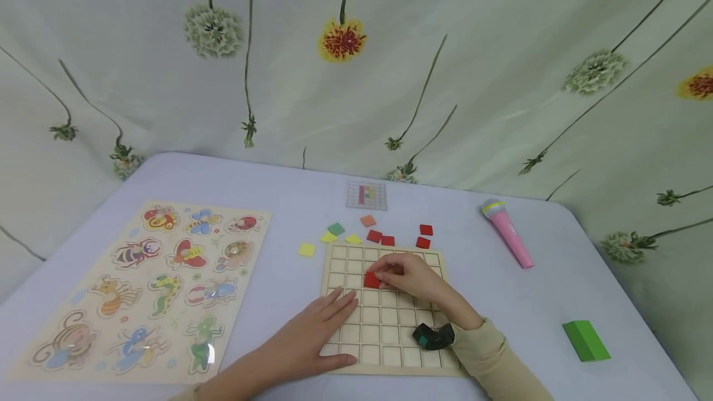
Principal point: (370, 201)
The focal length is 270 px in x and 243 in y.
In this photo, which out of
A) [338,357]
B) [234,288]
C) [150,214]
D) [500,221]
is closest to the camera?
[338,357]

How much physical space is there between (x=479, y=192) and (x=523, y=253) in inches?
7.88

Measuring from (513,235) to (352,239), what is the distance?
0.34 meters

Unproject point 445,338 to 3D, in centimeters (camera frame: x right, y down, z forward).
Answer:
(10.6, 21.4, 37.8)

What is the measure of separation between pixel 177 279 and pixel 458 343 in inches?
16.65

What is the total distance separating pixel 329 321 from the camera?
1.217 ft

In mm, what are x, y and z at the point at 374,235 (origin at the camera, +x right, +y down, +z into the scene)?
(7, 77, 533)

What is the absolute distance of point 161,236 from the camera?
451mm

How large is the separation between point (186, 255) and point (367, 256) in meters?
0.30

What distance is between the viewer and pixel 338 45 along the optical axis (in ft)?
1.32

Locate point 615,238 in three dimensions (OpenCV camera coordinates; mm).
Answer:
(530, 89, 582)

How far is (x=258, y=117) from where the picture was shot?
541mm

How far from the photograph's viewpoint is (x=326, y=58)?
42.1 centimetres

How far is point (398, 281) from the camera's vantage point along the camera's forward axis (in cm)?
41.5

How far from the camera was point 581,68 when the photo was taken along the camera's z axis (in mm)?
449

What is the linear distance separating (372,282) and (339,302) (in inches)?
2.76

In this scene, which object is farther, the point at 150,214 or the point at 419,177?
the point at 419,177

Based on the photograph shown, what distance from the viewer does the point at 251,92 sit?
19.95 inches

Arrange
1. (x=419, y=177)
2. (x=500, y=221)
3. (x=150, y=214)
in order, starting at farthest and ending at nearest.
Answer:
(x=419, y=177) > (x=500, y=221) > (x=150, y=214)

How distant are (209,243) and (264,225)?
0.09 metres

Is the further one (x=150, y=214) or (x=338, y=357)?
(x=150, y=214)

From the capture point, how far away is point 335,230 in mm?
524
